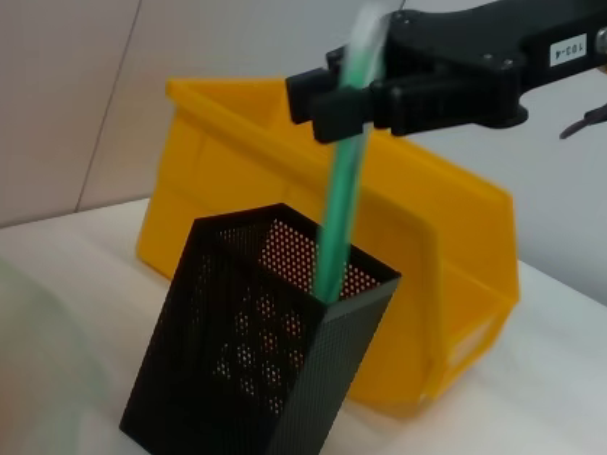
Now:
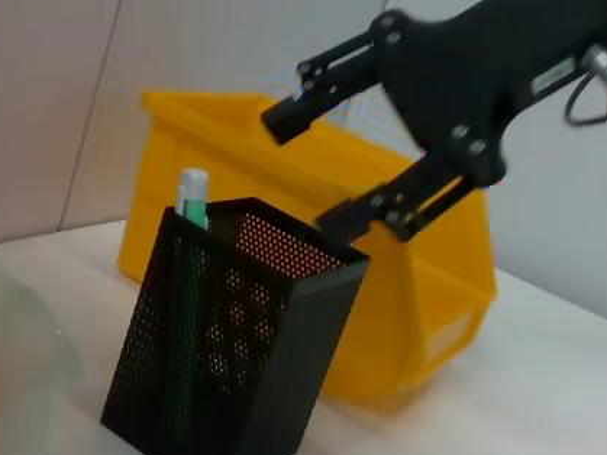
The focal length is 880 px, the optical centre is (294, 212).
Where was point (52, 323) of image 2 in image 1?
[76, 335]
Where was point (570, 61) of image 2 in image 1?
moved
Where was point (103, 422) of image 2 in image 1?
[122, 428]
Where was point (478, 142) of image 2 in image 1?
moved
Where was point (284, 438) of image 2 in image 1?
[305, 451]
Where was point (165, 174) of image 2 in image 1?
[189, 166]
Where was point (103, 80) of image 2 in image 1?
[128, 63]
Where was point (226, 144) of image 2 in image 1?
[254, 140]
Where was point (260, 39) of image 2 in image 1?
[286, 19]
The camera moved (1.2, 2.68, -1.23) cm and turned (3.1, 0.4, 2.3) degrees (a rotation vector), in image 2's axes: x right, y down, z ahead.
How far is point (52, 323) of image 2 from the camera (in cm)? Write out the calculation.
Same point in image 1: (76, 335)
Lens distortion: small
Without the rotation = (76, 335) rotated by (-3.1, -0.4, -2.3) degrees = (74, 393)
Disparity in y = 393 - 323 = 70 px
Pixels from centre = 393 - 212 = 181 px
Depth = (focal length * move down - pixels from centre * move ahead) / disparity = (880 * 2.68 - 181 * (-1.23)) / 70 = (2358.4 - (-222.63)) / 70 = 2581.03 / 70 = 36.9 cm
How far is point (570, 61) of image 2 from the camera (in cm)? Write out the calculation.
Same point in image 1: it moved, so can't triangulate
Depth ≈ 32.8 cm
